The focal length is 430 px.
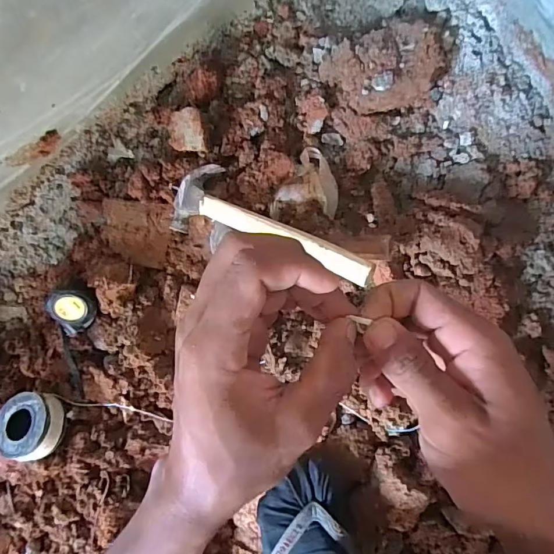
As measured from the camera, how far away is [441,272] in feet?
1.685

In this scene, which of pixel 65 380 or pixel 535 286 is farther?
pixel 65 380

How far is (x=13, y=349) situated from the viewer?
64.2 centimetres

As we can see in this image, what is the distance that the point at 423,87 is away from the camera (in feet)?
1.726

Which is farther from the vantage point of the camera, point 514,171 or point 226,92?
point 226,92

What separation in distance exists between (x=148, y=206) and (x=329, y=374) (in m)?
0.447

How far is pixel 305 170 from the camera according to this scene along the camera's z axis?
58.1cm

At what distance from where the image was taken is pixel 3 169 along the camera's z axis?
52.3 centimetres

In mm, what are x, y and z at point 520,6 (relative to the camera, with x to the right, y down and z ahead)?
(259, -288, 458)

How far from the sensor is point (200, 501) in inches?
8.26

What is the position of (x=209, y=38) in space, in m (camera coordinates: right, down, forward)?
(-0.087, -0.308, 0.556)

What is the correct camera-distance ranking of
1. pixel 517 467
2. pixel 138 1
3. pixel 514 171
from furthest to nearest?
1. pixel 514 171
2. pixel 138 1
3. pixel 517 467

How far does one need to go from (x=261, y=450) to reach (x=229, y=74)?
511 mm

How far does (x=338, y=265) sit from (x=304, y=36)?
0.320 metres

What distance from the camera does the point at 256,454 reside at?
203 millimetres

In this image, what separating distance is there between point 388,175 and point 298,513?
43.4cm

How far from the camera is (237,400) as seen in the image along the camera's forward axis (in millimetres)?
195

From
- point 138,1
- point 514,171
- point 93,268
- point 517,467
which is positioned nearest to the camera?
point 517,467

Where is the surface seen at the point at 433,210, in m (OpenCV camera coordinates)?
(0.183, -0.078, 0.505)

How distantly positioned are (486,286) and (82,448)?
56.4cm

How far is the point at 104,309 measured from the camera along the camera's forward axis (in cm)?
57.4

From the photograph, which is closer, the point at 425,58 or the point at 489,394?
the point at 489,394

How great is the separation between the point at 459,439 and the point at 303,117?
0.474 meters
